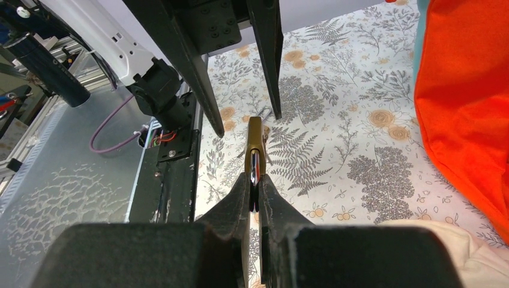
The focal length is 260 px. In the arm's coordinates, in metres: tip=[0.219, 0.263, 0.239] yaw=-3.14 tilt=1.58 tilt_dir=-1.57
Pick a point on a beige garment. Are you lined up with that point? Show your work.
Beige garment: pixel (479, 260)
Where the gripper would land if it went straight down: (255, 178)
Gap right in the image ≈ 0.152 m
Gap up in the image ≈ -0.014 m
Image right, in the arm's axes = (cos(yaw), sin(yaw)) = (cos(-3.14), sin(-3.14)) = (-1.000, -0.002)
Image up, in the arm's axes = (-sin(yaw), cos(yaw)) = (0.002, -1.000)
Move = gap right × image right + gap up × image up = 0.152 × (-1.000, -0.002) + (-0.014) × (0.002, -1.000) = (-0.152, 0.014) m
New position = tip + move = (0.219, 0.263) + (-0.152, 0.014) = (0.067, 0.277) m
Distance to move = √((-0.152)² + 0.014²) = 0.153 m
Lined up (within 0.02 m)? 0.153 ≥ 0.02, so no
